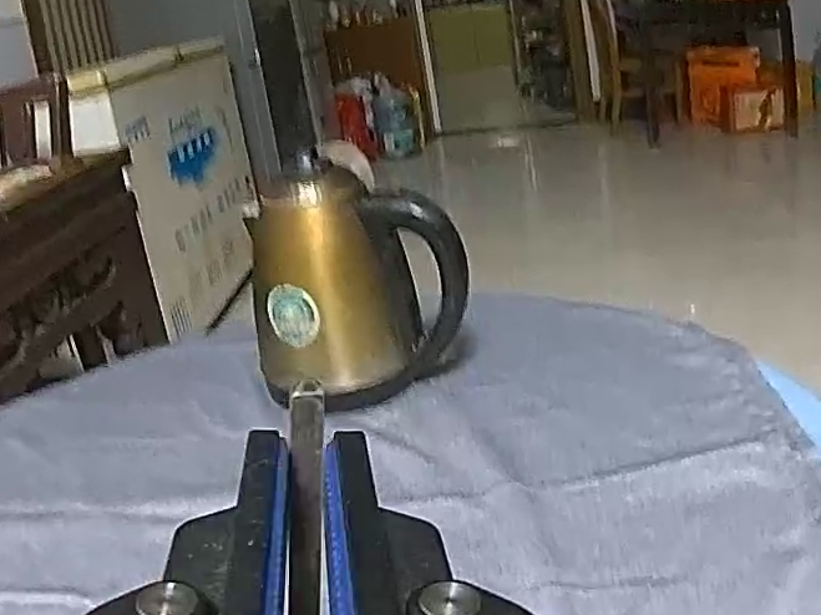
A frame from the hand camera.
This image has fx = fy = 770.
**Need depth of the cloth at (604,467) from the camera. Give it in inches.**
21.1 in

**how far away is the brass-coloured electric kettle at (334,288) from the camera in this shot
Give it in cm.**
67.2 cm

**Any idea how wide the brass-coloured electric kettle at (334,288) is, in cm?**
19.6 cm

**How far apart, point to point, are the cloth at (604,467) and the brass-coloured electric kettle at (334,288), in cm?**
27.7 cm

